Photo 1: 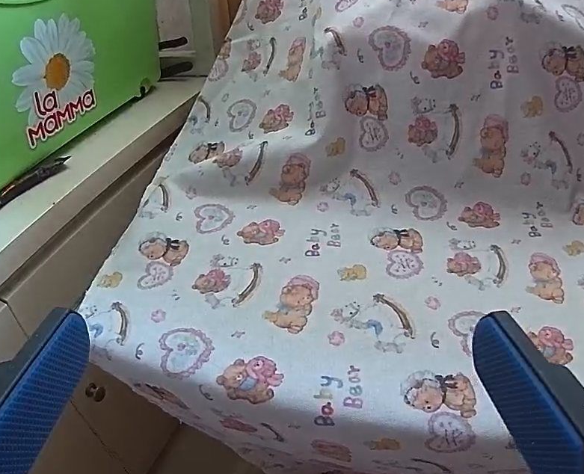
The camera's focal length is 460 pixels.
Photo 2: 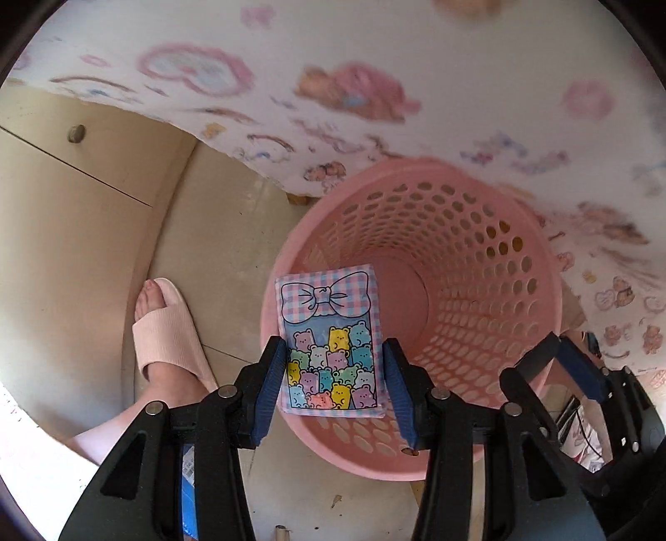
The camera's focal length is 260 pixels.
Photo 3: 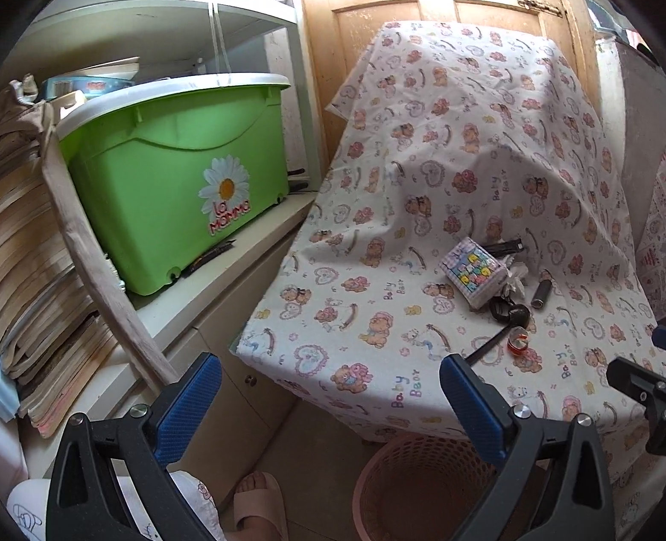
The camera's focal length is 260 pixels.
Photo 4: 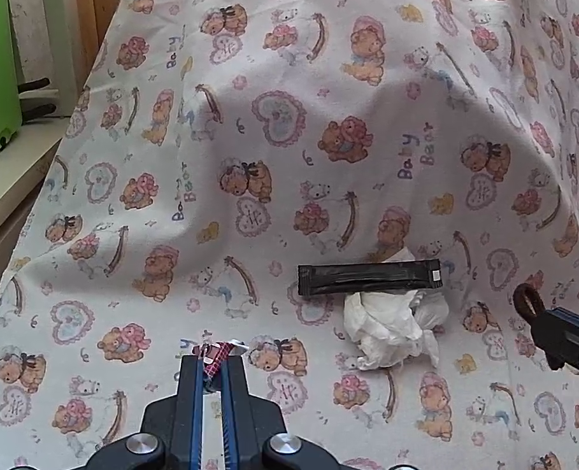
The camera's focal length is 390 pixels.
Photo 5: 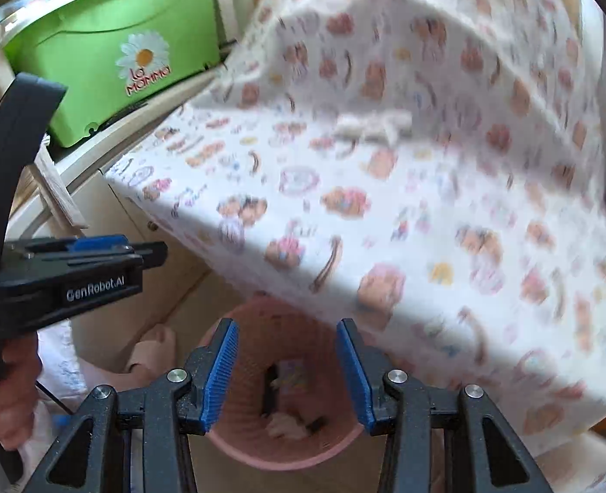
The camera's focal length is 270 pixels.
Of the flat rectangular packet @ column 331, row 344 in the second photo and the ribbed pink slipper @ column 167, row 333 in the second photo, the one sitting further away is the ribbed pink slipper.
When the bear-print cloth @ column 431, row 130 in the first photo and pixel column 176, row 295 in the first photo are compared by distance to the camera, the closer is pixel column 176, row 295 in the first photo.
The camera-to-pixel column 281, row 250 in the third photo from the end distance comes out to 462 mm.
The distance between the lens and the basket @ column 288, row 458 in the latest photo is 243 mm.
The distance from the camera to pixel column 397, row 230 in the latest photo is 157 mm.
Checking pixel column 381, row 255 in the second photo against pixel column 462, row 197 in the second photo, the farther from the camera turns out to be pixel column 381, row 255 in the second photo.
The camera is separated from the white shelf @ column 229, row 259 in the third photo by 364 mm.
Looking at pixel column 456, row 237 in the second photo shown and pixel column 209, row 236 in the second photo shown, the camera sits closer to pixel column 456, row 237 in the second photo shown.
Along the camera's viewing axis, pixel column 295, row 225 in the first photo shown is 341 mm out.
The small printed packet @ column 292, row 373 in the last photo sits 471 mm from the camera.
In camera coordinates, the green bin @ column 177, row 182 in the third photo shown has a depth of 289 mm.
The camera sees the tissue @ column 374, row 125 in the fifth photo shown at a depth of 223 mm.
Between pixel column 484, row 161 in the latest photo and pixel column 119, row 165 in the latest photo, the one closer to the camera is pixel column 484, row 161 in the latest photo.
